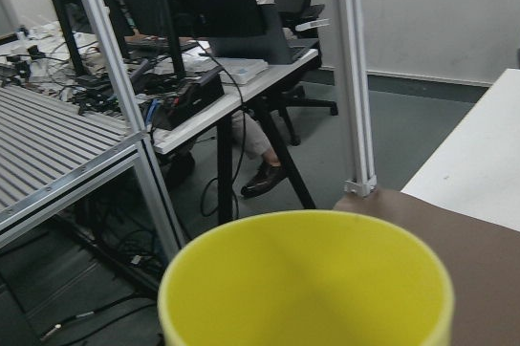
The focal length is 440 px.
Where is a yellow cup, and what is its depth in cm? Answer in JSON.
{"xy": [318, 278], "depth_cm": 14.6}
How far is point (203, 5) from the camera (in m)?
1.399
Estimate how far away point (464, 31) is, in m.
2.398
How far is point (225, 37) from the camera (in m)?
1.440
